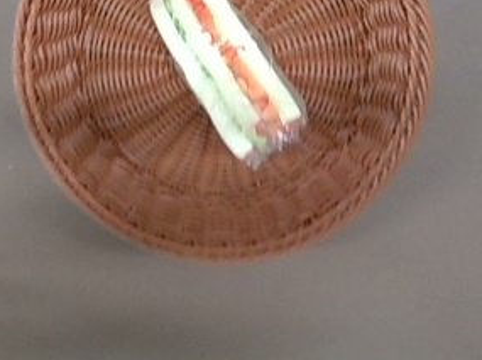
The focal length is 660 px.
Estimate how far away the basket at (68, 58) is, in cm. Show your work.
Actual span ≈ 28.9 cm
Edges: (14, 50), (430, 50)
Span in pixels = 430 - 14 = 416 px
Distance = focal length · actual span / span in pixels = 660 · 28.9 / 416 = 45.9 cm
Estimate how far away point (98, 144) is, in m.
0.51
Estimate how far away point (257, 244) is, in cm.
50.2
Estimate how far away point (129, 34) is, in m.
0.49
